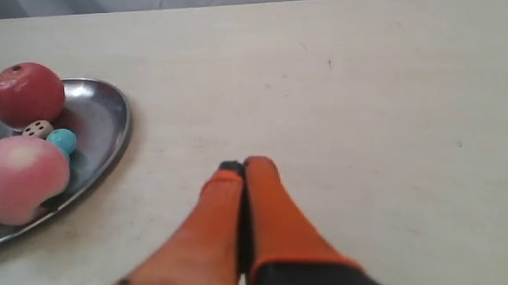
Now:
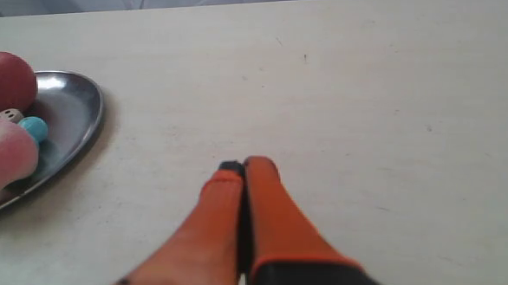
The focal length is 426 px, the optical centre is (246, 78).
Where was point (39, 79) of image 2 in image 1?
[67, 87]
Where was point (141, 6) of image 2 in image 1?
[161, 5]
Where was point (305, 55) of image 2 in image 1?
[330, 62]
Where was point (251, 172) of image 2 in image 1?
on the gripper
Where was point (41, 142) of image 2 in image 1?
[71, 154]
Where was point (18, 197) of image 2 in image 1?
[52, 213]
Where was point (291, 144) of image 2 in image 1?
[318, 159]
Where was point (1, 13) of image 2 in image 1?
[26, 13]
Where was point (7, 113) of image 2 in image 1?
[37, 125]
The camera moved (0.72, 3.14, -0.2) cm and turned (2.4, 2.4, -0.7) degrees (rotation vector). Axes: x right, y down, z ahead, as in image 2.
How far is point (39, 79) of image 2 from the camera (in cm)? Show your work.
Same point in image 1: (67, 87)
Lens distortion: small
With the camera's turn undone = (67, 87) rotated by (-2.4, -2.4, 0.7) degrees = (45, 103)
Parallax in y = 103 - 79 = 24 px
Pixels from centre = 103 - 78 = 25 px
Depth = (focal length * move down - pixels from centre * move ahead) / parallax = (426 * 3.14 - 25 * (-0.2)) / 24 = (1337.64 - (-5)) / 24 = 1342.64 / 24 = 55.9 cm
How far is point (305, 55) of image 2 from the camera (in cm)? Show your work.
Same point in image 1: (330, 62)
Lens distortion: small
With the camera's turn undone = (330, 62) rotated by (-2.4, -2.4, 0.7) degrees = (312, 81)
Parallax in y = 81 - 55 = 26 px
Pixels from centre = 81 - 78 = 3 px
Depth = (focal length * move down - pixels from centre * move ahead) / parallax = (426 * 3.14 - 3 * (-0.2)) / 26 = (1337.64 - (-0.6)) / 26 = 1338.24 / 26 = 51.5 cm
